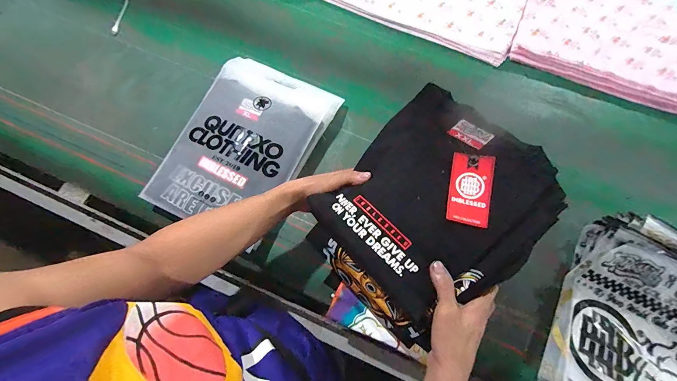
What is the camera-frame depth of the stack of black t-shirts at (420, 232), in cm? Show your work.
Opposite edges: (375, 313), (542, 148)
Actual size across the view: about 31.5 cm
Apparent size = sqrt((542 - 375)^2 + (313 - 148)^2) = 235 px
Focal length: about 300 px
Distance from the camera = focal length * actual size / apparent size = 300 * 31.5 / 235 = 40.2 cm
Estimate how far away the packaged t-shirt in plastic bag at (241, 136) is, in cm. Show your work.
Opposite edges: (278, 71), (182, 218)
Actual size across the view: about 35.4 cm
Apparent size = sqrt((278 - 182)^2 + (218 - 71)^2) = 176 px
Distance from the camera = focal length * actual size / apparent size = 300 * 35.4 / 176 = 60.3 cm
